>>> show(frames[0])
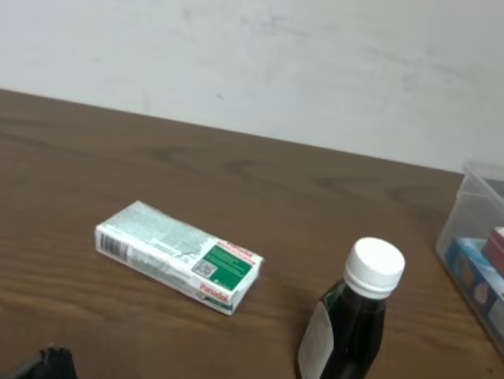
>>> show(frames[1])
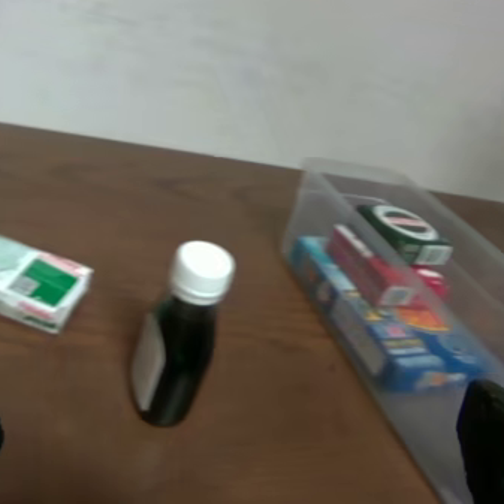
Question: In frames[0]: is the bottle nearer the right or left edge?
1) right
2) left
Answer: 1) right

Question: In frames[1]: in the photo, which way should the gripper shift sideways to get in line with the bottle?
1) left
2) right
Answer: 1) left

